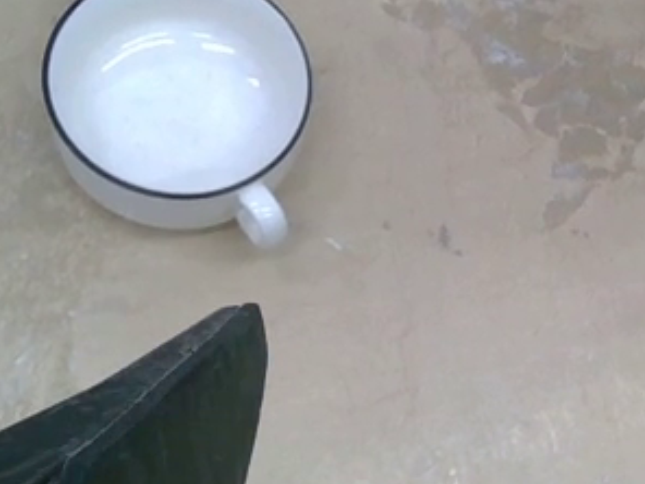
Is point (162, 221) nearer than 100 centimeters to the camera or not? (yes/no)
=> Yes.
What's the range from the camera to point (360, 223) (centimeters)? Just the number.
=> 45.2
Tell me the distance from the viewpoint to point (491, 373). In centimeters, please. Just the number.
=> 44.0
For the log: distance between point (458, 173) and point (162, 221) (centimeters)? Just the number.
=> 14.5
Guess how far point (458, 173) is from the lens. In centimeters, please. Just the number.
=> 46.6
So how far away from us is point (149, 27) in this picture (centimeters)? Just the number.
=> 43.6
